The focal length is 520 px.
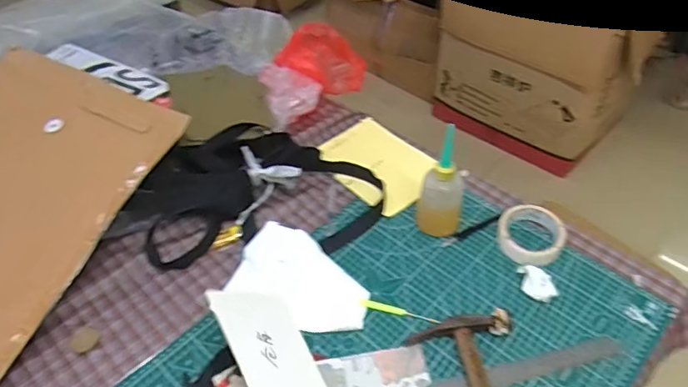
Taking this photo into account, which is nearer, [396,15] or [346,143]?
[346,143]

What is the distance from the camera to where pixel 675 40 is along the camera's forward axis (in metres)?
2.34

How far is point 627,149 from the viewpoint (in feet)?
7.17

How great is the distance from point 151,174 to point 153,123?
8.1cm

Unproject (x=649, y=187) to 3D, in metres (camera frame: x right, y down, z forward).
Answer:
(1.235, -0.025, 2.117)

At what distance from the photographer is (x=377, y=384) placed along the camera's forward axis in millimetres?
621

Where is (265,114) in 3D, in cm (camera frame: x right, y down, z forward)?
(-14.0, -14.0, 93.3)

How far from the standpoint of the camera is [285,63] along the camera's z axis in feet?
3.27

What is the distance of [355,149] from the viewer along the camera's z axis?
0.94 m

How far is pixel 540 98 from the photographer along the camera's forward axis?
6.011 ft

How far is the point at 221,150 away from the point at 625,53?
1342 mm

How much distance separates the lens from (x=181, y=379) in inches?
25.34

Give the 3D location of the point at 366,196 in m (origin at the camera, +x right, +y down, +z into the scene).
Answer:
(0.037, 0.005, 0.851)

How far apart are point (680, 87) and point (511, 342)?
6.946 ft

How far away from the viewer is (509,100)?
1.93m

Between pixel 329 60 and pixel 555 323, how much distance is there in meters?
0.61

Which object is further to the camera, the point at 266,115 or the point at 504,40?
the point at 504,40

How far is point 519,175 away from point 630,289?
156.8 cm

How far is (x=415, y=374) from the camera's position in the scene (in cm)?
62.4

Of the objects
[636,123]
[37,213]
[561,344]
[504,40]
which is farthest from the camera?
[636,123]

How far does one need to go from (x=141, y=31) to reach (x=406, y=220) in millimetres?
831

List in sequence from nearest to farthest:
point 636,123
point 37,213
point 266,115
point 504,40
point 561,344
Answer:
1. point 561,344
2. point 37,213
3. point 266,115
4. point 504,40
5. point 636,123
